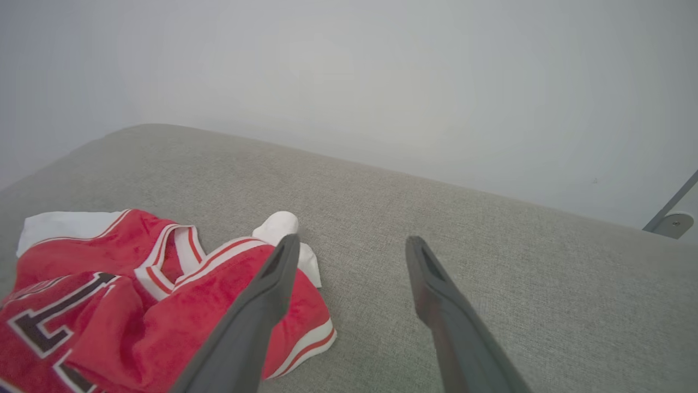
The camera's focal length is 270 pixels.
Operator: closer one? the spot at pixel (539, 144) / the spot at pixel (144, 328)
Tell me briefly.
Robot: The spot at pixel (144, 328), it seems.
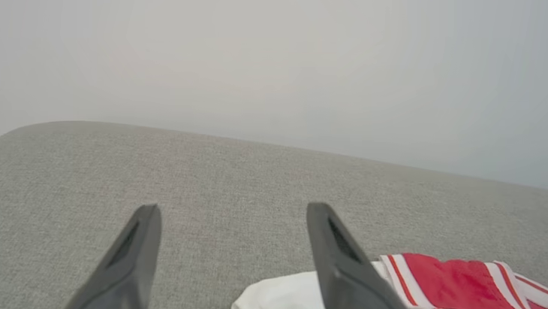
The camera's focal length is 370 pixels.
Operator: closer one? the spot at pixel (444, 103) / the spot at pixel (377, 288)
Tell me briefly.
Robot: The spot at pixel (377, 288), it seems.
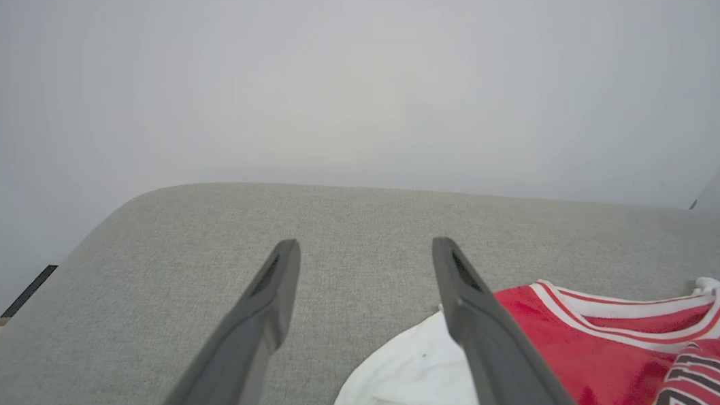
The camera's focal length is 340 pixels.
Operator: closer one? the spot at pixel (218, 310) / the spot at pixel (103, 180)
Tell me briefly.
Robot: The spot at pixel (218, 310), it seems.
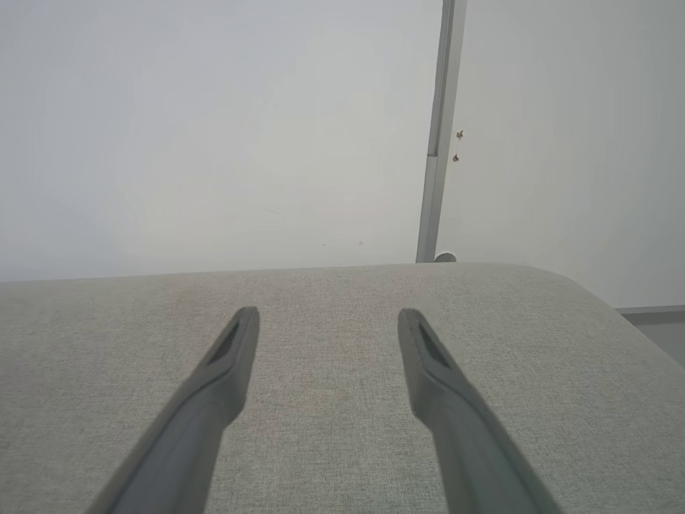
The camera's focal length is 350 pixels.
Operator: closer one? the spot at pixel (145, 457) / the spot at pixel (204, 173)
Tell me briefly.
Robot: The spot at pixel (145, 457), it seems.
